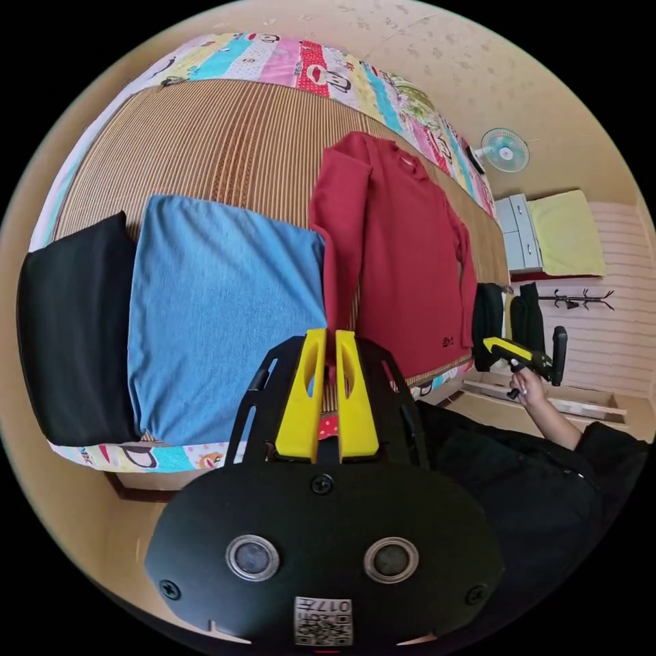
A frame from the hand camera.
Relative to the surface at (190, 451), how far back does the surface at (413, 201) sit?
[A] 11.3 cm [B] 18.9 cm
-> B
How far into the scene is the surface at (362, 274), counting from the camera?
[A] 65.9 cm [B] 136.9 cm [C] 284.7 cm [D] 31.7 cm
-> D
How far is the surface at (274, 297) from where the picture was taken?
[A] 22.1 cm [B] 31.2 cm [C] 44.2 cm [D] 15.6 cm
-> A
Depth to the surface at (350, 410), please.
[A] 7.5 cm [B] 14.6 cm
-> A
